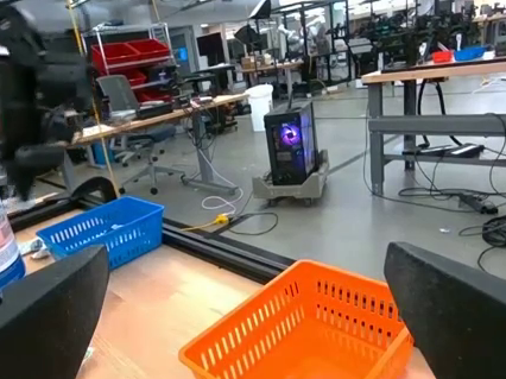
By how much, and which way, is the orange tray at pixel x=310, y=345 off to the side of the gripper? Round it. That's 0.08 meters right.
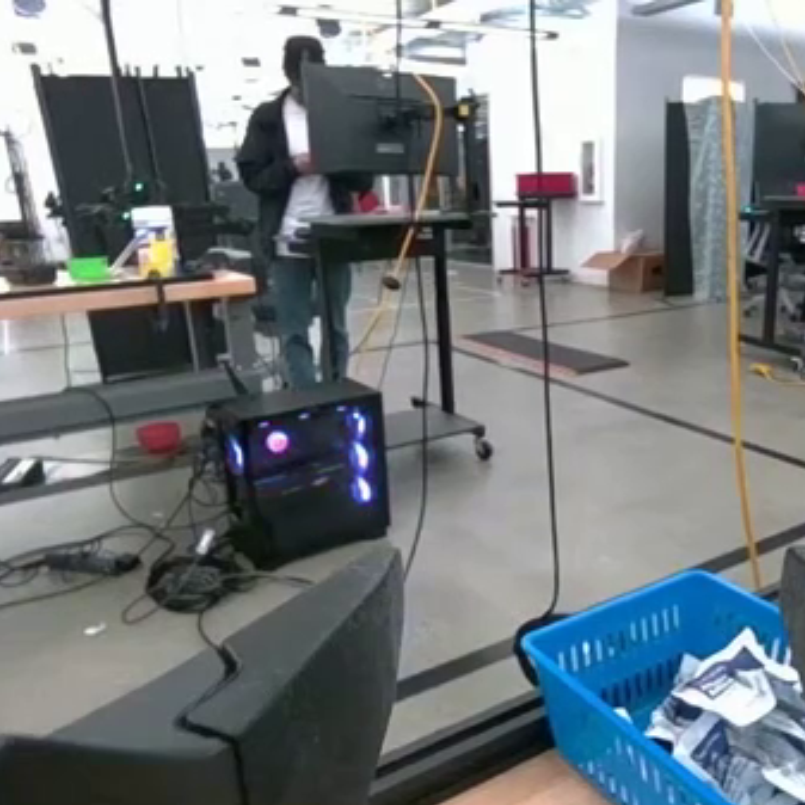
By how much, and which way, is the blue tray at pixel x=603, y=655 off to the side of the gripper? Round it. That's 0.03 meters right.
